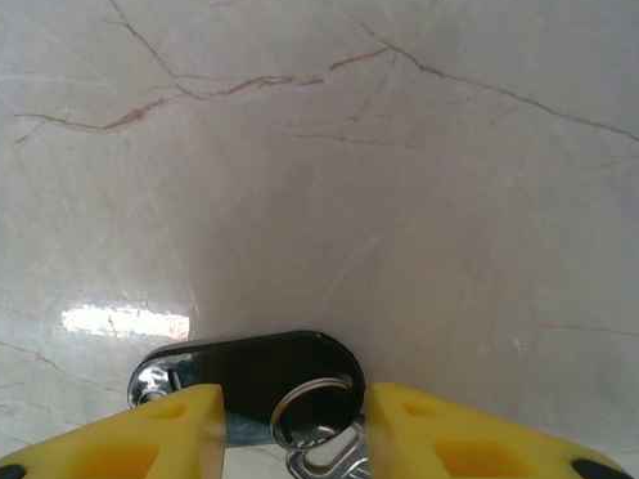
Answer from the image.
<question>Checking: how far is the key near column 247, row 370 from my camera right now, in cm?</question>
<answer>Looking through the camera, the key near column 247, row 370 is about 10 centimetres away.</answer>
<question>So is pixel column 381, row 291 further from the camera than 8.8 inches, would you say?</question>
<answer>no</answer>
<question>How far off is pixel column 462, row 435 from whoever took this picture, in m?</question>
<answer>The camera is separated from pixel column 462, row 435 by 0.07 metres.</answer>
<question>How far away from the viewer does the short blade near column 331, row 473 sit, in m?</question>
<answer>Looking through the camera, the short blade near column 331, row 473 is about 0.11 metres away.</answer>
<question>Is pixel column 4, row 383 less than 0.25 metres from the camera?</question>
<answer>yes</answer>
